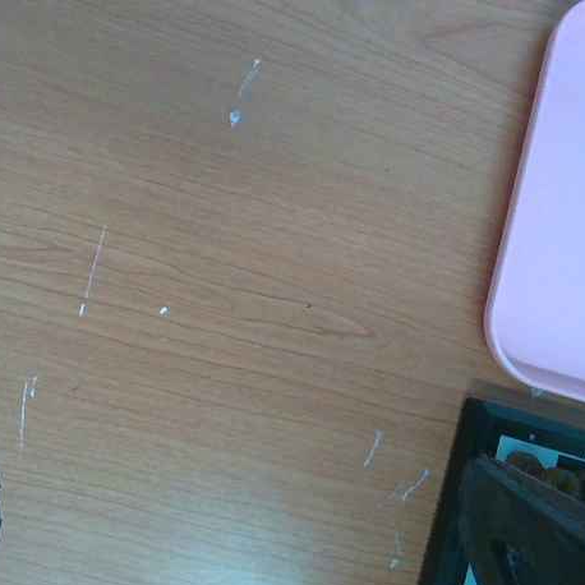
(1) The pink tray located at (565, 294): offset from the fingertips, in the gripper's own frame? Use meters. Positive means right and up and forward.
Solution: 0.183, -0.035, 0.178
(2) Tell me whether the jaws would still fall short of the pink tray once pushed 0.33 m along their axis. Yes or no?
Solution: No
